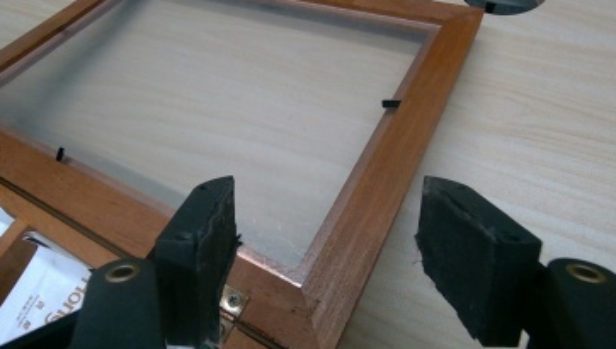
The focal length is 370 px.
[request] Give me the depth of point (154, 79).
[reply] 24.1 cm
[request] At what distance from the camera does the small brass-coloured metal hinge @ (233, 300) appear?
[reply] 11.5 cm
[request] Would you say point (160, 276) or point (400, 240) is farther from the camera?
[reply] Point (400, 240)
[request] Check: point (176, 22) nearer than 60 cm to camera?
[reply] Yes
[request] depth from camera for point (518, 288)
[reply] 7.2 cm
